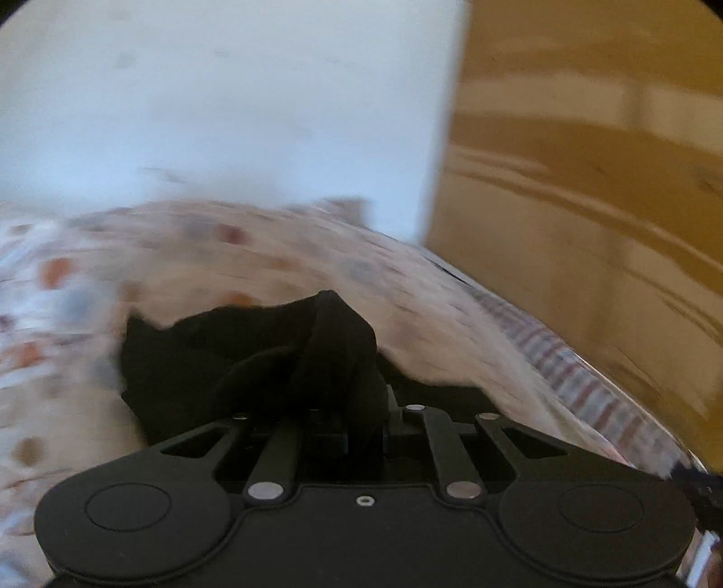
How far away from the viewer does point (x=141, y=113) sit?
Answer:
I'd estimate 89.4 centimeters.
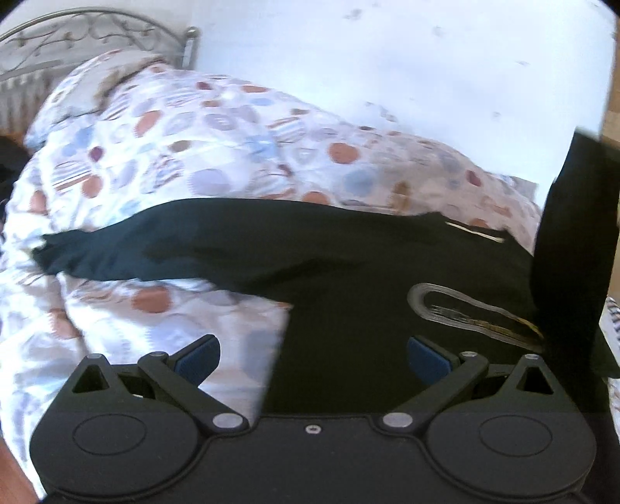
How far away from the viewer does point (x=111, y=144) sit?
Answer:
I'd estimate 43.5 centimeters.
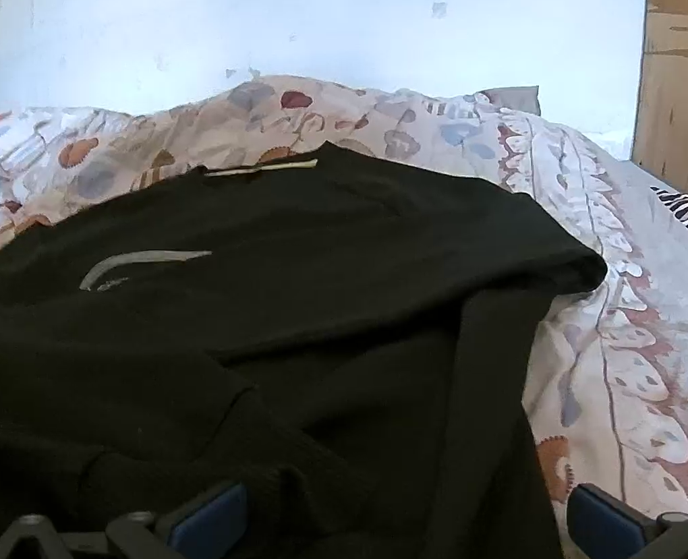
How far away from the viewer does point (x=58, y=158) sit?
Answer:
I'd estimate 59.3 centimeters.
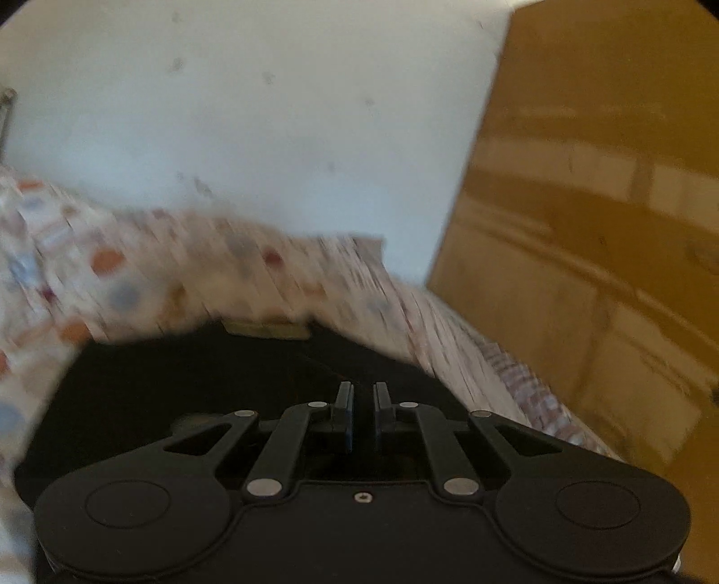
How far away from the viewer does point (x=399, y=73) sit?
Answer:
I'd estimate 120.4 centimeters.
